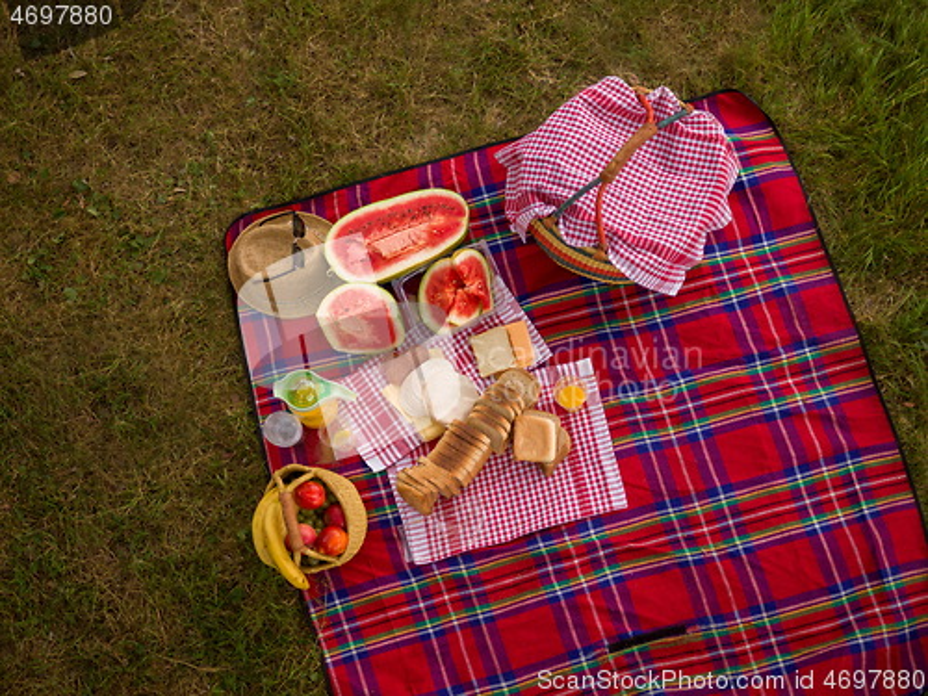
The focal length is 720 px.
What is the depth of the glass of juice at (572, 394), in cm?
342.2
